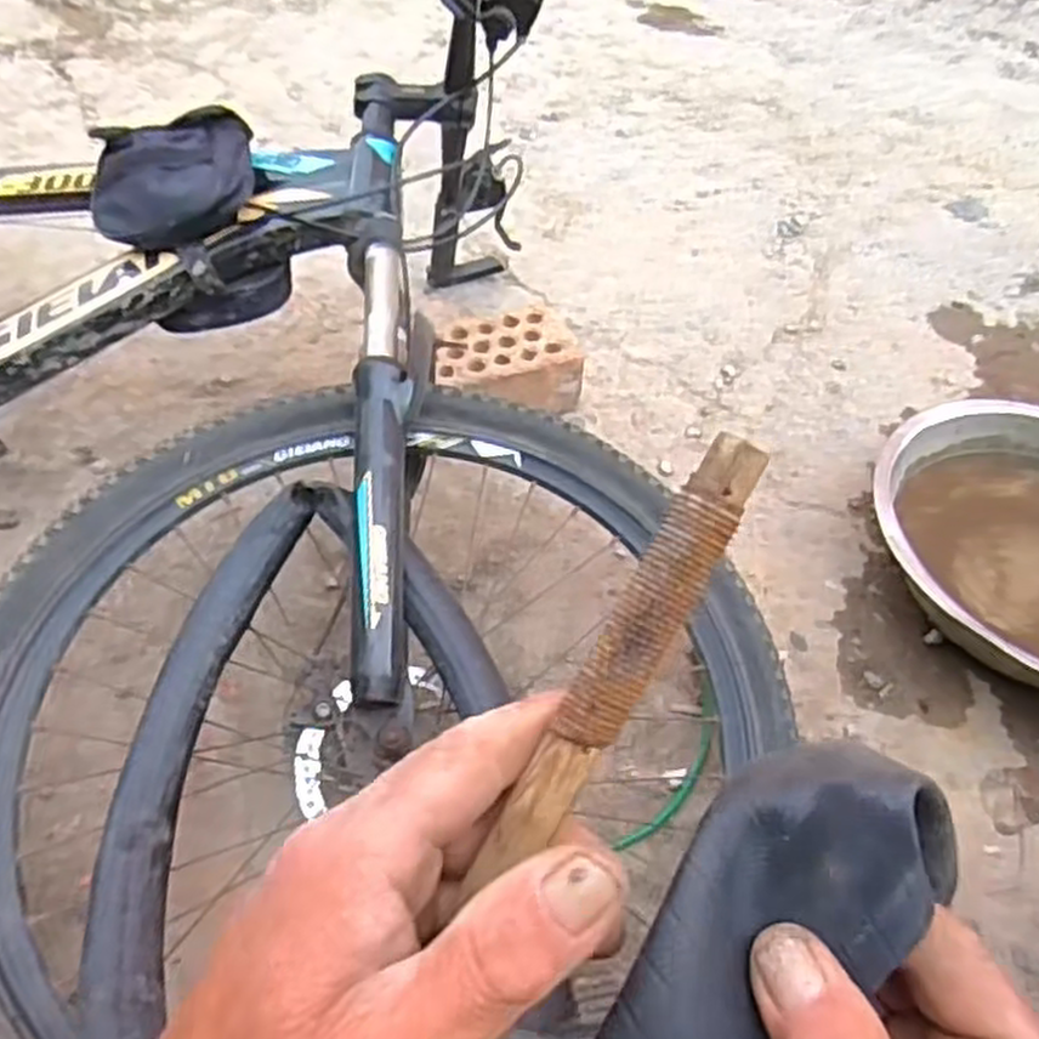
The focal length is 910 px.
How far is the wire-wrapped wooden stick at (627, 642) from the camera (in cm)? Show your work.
Opposite edges: (732, 434), (461, 907)
Real size ≈ 13.8 cm
Size in pixels = √((732 − 461)² + (907 − 434)²) = 545 px
Distance from the camera = focal length × real size / size in pixels = 910 × 13.8 / 545 = 23.0 cm
